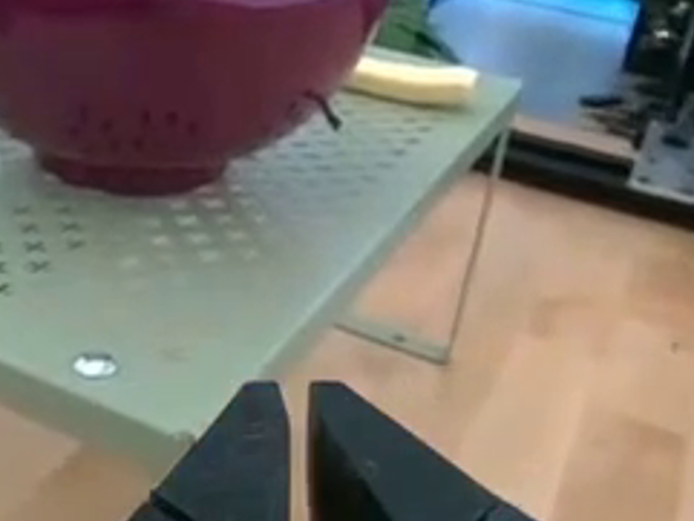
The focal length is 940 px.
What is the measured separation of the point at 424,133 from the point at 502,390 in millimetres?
186

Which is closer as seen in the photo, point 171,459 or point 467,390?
point 171,459

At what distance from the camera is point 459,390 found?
1.613ft

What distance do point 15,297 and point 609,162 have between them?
0.660 meters

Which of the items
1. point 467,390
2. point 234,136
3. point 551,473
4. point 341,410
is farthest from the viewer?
point 467,390

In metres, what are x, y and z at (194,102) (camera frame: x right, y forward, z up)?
(-0.038, 0.229, 0.039)

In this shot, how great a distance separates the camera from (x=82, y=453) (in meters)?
0.389

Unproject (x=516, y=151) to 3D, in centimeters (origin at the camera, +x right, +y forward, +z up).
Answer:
(13.6, 79.9, 9.0)

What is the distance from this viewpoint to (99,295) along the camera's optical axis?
218 mm

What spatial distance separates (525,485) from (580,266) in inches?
9.81

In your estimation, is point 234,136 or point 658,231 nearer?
point 234,136

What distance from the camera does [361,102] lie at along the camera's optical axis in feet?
1.260

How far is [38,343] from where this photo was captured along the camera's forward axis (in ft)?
0.640

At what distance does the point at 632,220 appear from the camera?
74.1 cm

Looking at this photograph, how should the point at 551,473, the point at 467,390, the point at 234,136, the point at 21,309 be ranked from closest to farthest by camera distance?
the point at 21,309, the point at 234,136, the point at 551,473, the point at 467,390

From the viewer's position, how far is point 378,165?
0.323 metres

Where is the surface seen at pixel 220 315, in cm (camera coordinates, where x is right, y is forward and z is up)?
(-3.0, 21.9, -1.3)

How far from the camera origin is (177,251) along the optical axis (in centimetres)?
24.4

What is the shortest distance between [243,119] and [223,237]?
34 mm

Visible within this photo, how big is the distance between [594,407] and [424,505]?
0.445 metres

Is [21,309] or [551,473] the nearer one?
[21,309]

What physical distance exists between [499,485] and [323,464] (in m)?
0.354

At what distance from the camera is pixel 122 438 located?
7.16 inches
